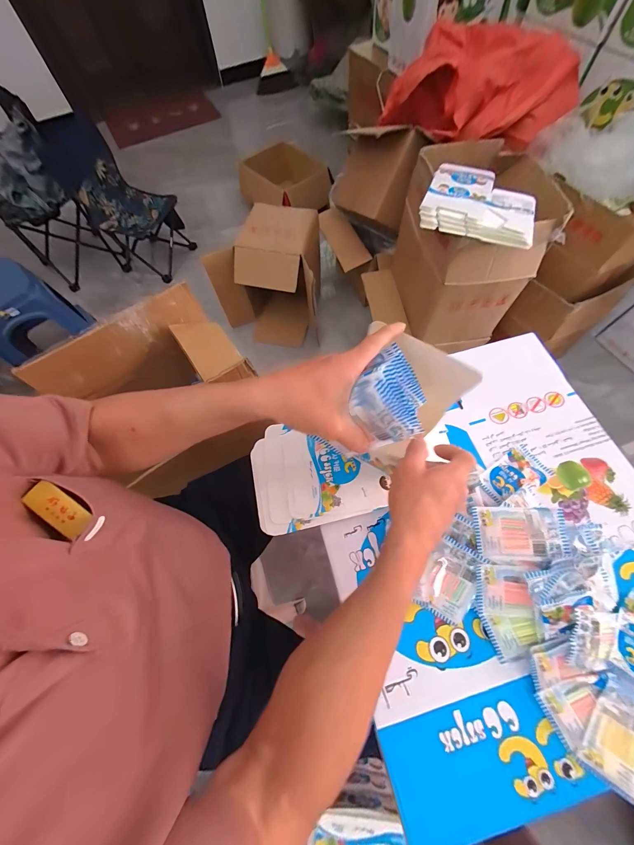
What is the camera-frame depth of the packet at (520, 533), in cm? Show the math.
Edge pixels: (475, 536), (569, 538)
True span parallel to the image plane ≈ 12.4 cm
Span in the image = √((569 − 475)² + (538 − 536)²) = 94 px
Focal length ≈ 300 px
Distance from the camera = focal length × true span ÷ span in the image = 300 × 12.4 ÷ 94 = 39.6 cm
